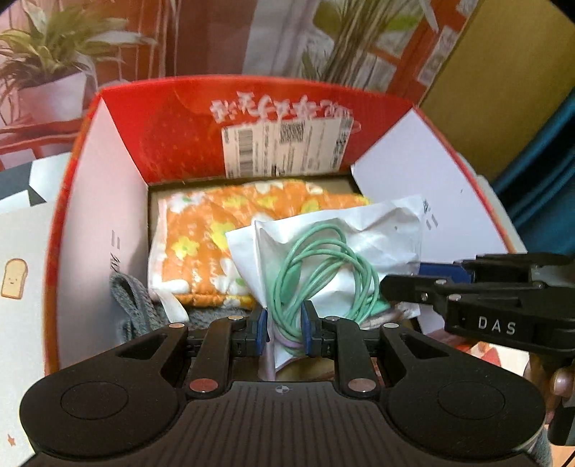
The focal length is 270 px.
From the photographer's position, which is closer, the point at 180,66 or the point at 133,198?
the point at 133,198

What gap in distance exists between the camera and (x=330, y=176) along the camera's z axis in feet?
0.99

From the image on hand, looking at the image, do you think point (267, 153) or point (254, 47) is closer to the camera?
point (267, 153)

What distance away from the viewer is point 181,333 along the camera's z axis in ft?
0.27

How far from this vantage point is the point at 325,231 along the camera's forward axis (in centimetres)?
16.0

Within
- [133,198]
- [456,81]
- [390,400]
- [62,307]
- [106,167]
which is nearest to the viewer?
[390,400]

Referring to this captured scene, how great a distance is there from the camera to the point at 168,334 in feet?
0.27

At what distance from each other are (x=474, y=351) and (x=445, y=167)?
216 millimetres

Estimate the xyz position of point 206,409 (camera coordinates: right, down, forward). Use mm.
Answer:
(-18, 38, 50)

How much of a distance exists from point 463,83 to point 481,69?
5.8cm

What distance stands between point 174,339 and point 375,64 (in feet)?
1.64

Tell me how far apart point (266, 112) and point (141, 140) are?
0.356 ft

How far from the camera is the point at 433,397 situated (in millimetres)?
49

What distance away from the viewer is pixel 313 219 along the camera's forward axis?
158mm

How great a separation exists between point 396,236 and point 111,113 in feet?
0.75

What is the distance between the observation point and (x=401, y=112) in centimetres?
24.0

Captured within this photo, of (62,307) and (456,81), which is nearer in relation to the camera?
(62,307)

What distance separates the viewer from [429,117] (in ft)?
1.61

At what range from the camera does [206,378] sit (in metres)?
0.06

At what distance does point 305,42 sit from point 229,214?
0.33 meters

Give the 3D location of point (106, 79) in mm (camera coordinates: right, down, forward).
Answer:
(-269, -244, 275)

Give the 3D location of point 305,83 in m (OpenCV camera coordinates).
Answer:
(0.016, -0.130, 0.191)

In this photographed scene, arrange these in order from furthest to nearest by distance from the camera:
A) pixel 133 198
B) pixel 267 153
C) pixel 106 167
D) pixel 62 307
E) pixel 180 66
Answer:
1. pixel 180 66
2. pixel 267 153
3. pixel 133 198
4. pixel 106 167
5. pixel 62 307
